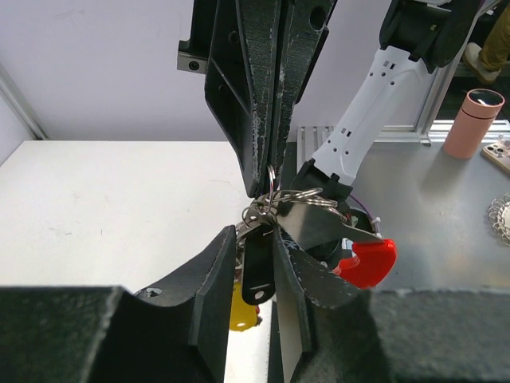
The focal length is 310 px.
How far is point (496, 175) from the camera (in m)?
0.64
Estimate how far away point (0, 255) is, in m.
0.58
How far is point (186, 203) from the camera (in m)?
0.64
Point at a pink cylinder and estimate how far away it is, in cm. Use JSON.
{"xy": [482, 104], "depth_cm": 58.6}
